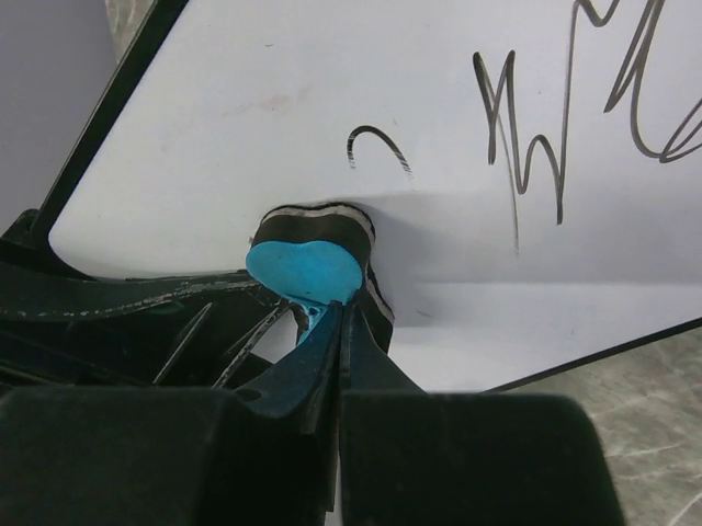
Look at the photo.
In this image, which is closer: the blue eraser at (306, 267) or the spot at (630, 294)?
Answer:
the blue eraser at (306, 267)
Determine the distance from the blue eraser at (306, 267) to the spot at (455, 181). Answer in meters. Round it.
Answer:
0.05m
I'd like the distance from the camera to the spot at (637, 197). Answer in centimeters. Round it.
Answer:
13cm
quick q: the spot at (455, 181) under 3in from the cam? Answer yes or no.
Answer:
no
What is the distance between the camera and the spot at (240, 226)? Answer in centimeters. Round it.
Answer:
15cm
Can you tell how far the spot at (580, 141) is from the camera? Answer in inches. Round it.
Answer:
5in
